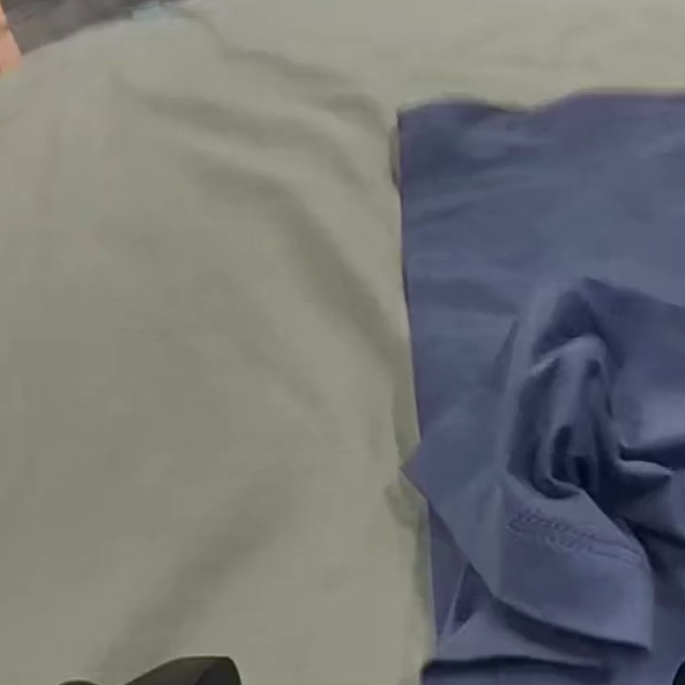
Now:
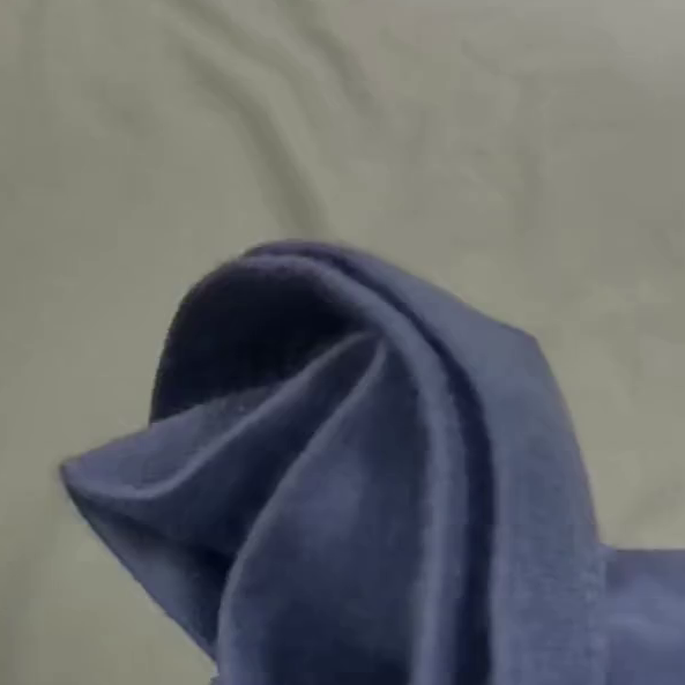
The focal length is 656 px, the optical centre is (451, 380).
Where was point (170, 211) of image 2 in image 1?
[200, 330]
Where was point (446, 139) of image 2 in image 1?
[508, 149]
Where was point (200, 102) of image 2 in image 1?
[223, 203]
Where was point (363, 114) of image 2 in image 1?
[405, 156]
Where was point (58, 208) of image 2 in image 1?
[82, 363]
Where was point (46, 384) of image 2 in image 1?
[79, 569]
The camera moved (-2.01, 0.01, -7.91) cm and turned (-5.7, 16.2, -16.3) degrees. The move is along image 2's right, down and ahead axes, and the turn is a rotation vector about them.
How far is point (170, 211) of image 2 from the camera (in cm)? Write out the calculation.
Same point in image 1: (200, 330)
Lens distortion: too large to triangulate
Depth by eye: about 29.4 cm
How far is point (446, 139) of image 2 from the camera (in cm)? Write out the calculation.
Same point in image 1: (508, 149)
Lens distortion: too large to triangulate
Depth by eye: about 38.8 cm
